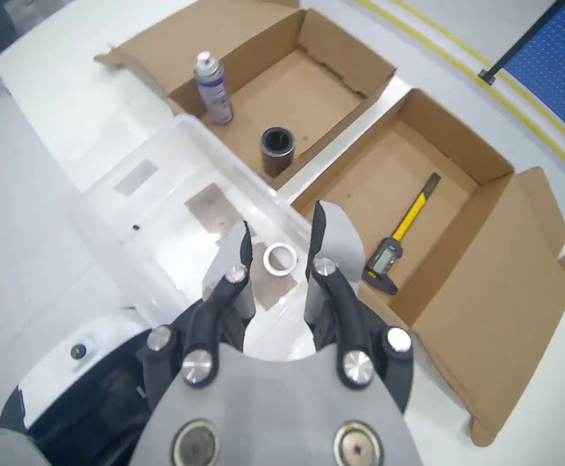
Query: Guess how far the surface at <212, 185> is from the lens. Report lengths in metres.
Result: 0.350 m
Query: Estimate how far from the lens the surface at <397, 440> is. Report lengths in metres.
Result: 0.044 m
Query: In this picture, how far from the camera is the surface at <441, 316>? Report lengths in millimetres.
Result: 257 mm
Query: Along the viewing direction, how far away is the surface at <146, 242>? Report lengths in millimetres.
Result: 324 mm
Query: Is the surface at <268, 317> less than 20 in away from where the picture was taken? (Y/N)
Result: Y
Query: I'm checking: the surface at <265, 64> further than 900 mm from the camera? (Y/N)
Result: N
